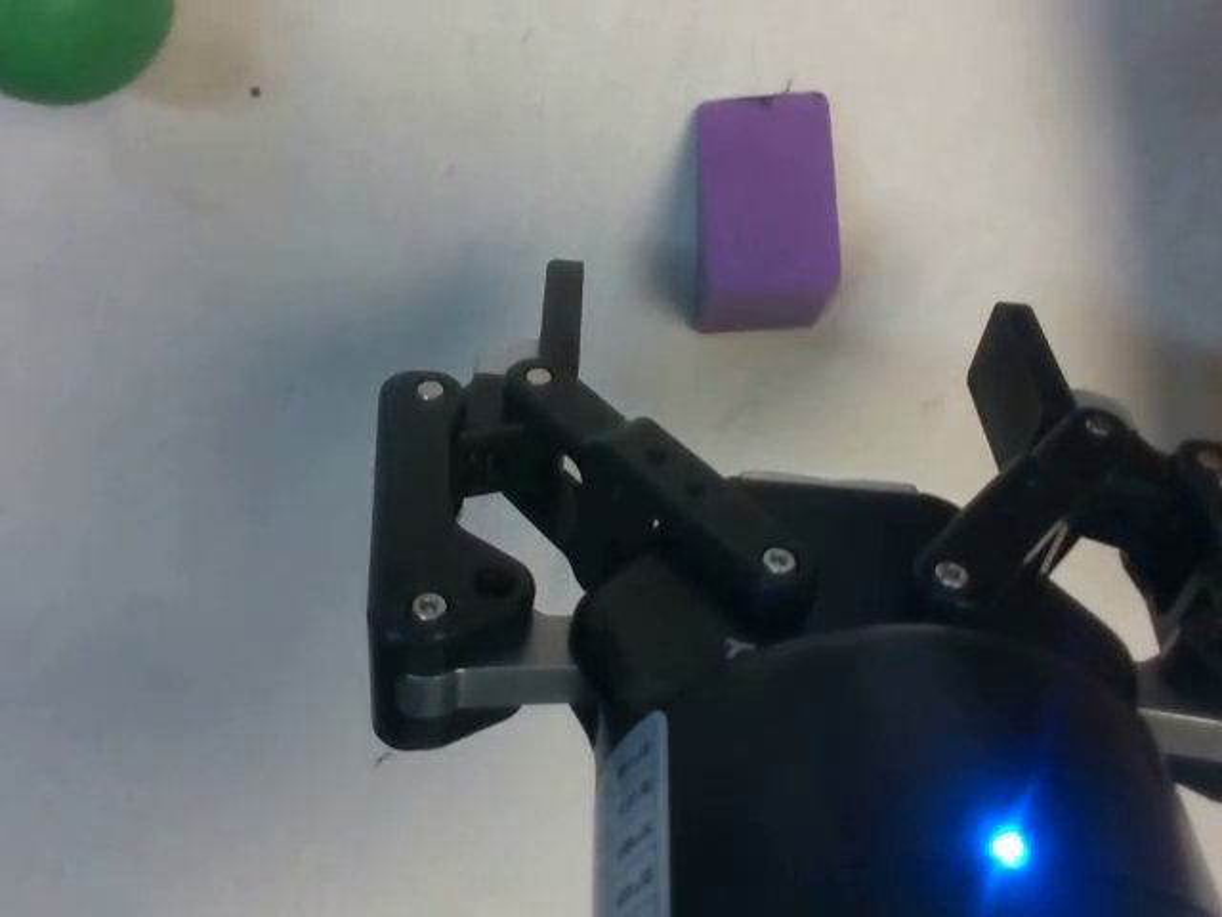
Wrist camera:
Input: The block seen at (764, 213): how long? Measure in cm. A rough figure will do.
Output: 5 centimetres.
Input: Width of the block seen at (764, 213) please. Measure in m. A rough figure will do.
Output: 0.03 metres.
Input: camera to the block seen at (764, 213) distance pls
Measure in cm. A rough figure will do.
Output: 25 centimetres.
